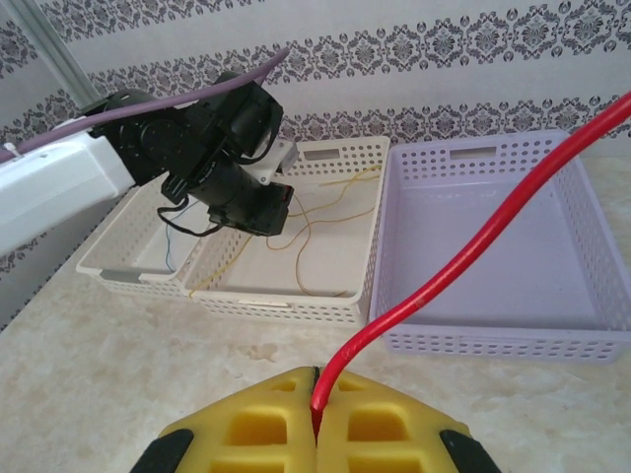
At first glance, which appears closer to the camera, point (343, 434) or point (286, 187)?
point (343, 434)

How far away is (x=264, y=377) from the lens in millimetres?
496

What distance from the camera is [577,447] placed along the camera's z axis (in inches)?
14.30

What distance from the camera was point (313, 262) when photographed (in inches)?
23.87

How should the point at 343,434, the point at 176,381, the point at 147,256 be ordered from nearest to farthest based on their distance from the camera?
the point at 343,434 < the point at 176,381 < the point at 147,256

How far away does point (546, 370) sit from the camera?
0.417m

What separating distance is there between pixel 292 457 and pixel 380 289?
41.3 cm

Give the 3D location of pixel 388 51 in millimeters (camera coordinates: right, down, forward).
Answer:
(113, -293, 597)

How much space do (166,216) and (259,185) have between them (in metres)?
0.428

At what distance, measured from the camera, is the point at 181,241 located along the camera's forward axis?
0.725 m

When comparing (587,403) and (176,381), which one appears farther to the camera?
(176,381)

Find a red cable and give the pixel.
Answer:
(473, 256)

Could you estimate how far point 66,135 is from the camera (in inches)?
11.97

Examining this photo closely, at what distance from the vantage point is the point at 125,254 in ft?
2.320

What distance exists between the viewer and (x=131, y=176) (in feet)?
1.066

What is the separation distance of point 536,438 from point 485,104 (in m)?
0.473

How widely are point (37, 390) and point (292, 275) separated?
1.367ft

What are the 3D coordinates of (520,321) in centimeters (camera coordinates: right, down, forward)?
(24.4, 9.7, 45.9)
